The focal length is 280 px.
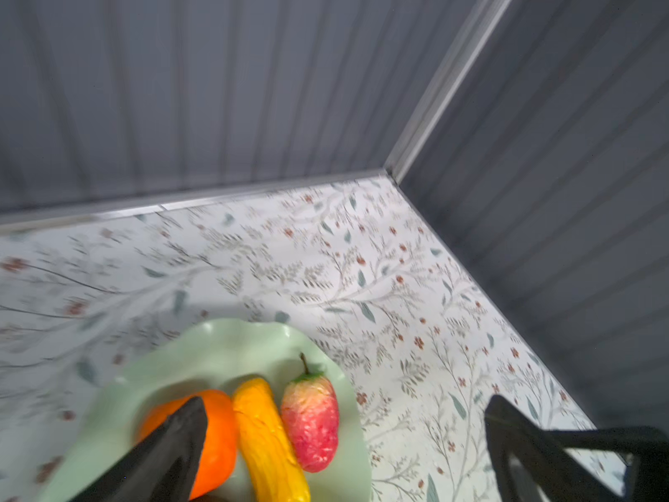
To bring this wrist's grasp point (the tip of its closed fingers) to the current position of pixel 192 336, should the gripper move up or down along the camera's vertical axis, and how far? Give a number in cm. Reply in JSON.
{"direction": "down", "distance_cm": 2.1}

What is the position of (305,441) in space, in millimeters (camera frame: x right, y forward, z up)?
(-23, 237, -149)

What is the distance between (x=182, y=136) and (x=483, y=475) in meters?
0.561

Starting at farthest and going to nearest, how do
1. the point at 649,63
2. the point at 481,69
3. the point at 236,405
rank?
the point at 481,69 > the point at 649,63 > the point at 236,405

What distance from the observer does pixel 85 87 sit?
11.69 inches

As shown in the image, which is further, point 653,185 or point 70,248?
point 653,185

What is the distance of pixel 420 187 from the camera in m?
0.687

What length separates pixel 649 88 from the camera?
36.6cm

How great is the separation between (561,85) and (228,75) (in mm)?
504

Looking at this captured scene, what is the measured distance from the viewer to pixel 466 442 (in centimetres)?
35.5

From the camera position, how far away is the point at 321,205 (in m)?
0.519

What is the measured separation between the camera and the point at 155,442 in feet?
0.244

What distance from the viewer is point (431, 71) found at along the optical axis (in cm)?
54.7

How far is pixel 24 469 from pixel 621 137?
2.449ft

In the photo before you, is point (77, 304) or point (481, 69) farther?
point (481, 69)

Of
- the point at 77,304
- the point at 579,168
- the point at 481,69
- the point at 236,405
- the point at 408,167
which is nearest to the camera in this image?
the point at 236,405

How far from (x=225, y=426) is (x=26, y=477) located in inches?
5.81

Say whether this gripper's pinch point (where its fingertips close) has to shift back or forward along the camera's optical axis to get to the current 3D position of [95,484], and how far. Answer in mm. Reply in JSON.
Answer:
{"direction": "back", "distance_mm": 31}

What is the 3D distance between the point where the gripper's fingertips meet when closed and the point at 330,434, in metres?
0.179

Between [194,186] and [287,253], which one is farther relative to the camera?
[194,186]

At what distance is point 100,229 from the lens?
349mm

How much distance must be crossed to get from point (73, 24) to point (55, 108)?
8.2 cm

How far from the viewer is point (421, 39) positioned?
0.475 m

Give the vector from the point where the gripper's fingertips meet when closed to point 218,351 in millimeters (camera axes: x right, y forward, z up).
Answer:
(-113, 180, -39)

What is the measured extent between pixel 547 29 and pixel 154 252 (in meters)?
0.657

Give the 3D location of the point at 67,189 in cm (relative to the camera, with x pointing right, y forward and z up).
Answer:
(-33.1, 36.3, 7.2)

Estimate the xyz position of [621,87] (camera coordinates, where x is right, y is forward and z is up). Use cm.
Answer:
(41.1, 38.6, 21.9)
